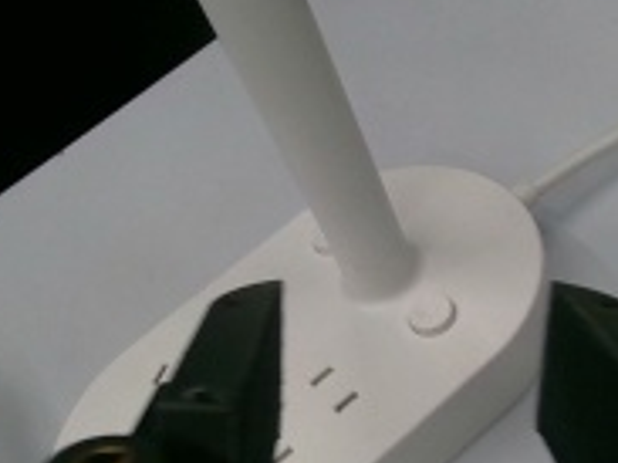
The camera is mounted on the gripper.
### I'm wondering how far the surface at x=403, y=245 is from the round button near x=430, y=315. If something is missing from the image, reply "none".
0.9 inches

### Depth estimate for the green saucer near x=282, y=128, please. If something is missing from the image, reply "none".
none

